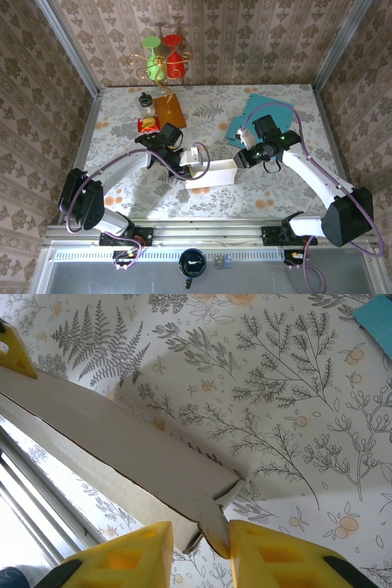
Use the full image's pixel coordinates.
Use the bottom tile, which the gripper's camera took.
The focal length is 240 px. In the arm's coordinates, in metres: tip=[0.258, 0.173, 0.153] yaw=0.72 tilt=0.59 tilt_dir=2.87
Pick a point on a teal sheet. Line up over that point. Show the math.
Teal sheet: at (376, 321)
Spot straight below the gripper: (201, 531)
Offset right in the image ≈ 0.102 m
Offset up in the image ≈ 0.129 m
Image right, in the arm's axes = (cos(yaw), sin(yaw)) = (cos(0.72), sin(0.72)) = (0.752, 0.659)
Image up, in the arm's axes = (-sin(yaw), cos(yaw)) = (-0.659, 0.752)
Move = offset right × image right + offset up × image up = 0.102 × (0.752, 0.659) + 0.129 × (-0.659, 0.752) = (-0.008, 0.164) m
Target = tip + move = (0.258, 0.173) + (-0.008, 0.164) = (0.250, 0.337) m
Length of the move = √((-0.008)² + 0.164²) = 0.164 m
Lined up before the move (within 0.02 m)? 0.164 ≥ 0.02, so no
